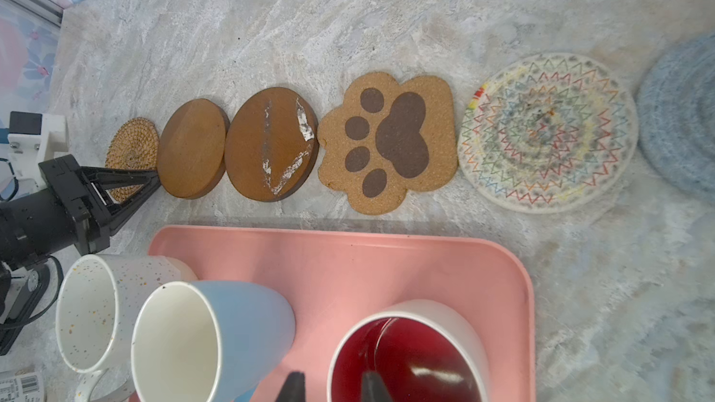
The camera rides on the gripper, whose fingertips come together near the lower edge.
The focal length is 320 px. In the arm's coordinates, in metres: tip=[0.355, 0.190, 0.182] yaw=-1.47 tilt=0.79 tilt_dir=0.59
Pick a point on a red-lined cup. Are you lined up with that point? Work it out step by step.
Red-lined cup: pixel (425, 367)
Spot straight below the gripper: (433, 324)
Error right in the picture ≈ -0.006 m
Error up in the picture ≈ -0.028 m
Picture right, in the arm's axes = (cos(yaw), sin(yaw)) = (cos(-1.47), sin(-1.47)) = (0.101, -0.995)
Picture up, in the arm's axes = (-sin(yaw), cos(yaw)) = (0.995, 0.101)
Move = error right × picture right + error up × picture up = -0.006 × (0.101, -0.995) + (-0.028) × (0.995, 0.101) = (-0.028, 0.003) m
New position = tip + move = (0.355, 0.190) + (-0.028, 0.003) = (0.327, 0.193) m
Length of the move = √((-0.028)² + 0.003²) = 0.028 m
Lined up (within 0.02 m)? 0.028 ≥ 0.02, so no
